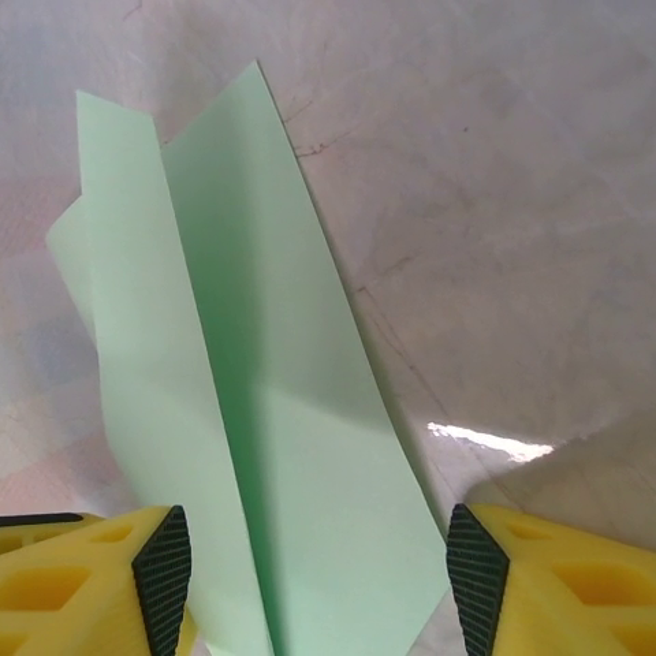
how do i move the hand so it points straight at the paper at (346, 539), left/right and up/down Needs 0.6cm right and 1.8cm down to point at the paper at (346, 539).
